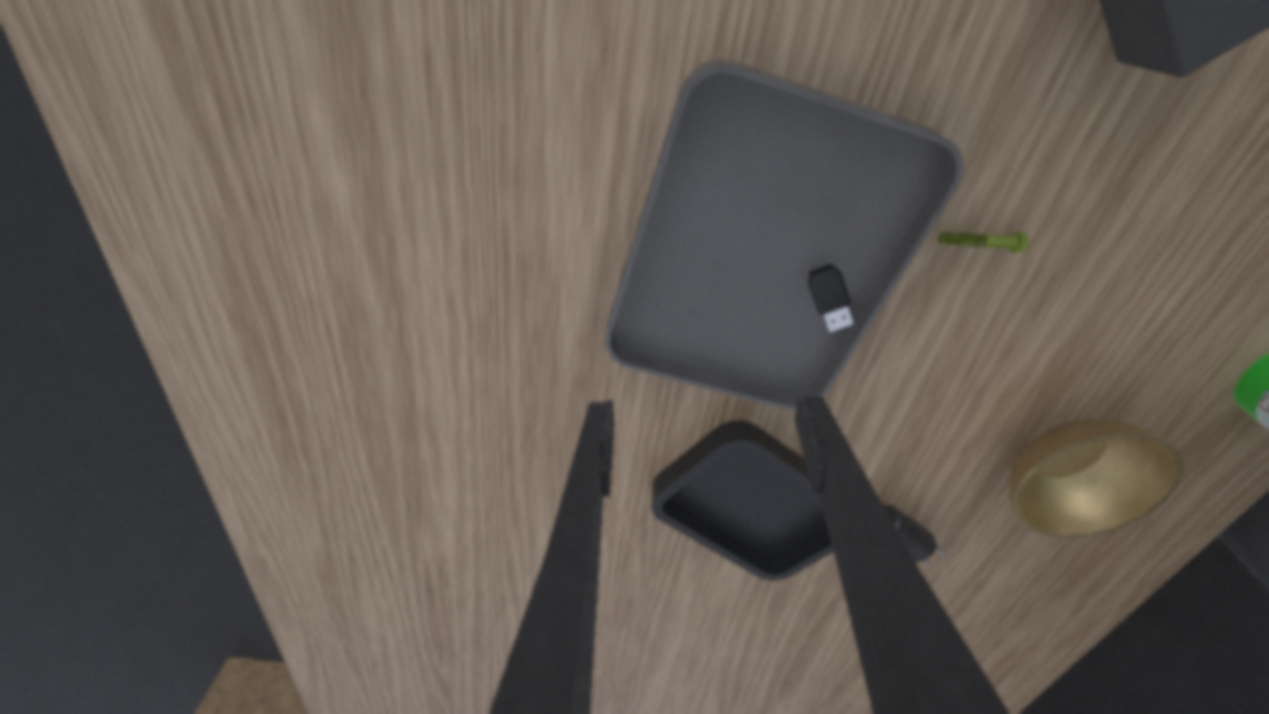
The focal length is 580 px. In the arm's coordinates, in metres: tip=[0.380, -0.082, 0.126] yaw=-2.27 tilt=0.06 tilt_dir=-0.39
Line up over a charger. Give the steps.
Charger: pixel (915, 536)
Spot straight below the gripper: (686, 200)
Offset right in the image ≈ 0.145 m
Offset up in the image ≈ -0.219 m
Image right, in the arm's axes = (cos(yaw), sin(yaw)) = (cos(-2.27), sin(-2.27)) = (-0.644, -0.765)
Image up, in the arm's axes = (-sin(yaw), cos(yaw)) = (0.765, -0.644)
Move = offset right × image right + offset up × image up = 0.145 × (-0.644, -0.765) + (-0.219) × (0.765, -0.644) = (-0.261, 0.030) m
Target = tip + move = (0.380, -0.082) + (-0.261, 0.030) = (0.119, -0.052) m
Length of the move = √((-0.261)² + 0.030²) = 0.263 m
Lined up to begin with (within 0.02 m)? 0.263 ≥ 0.02, so no
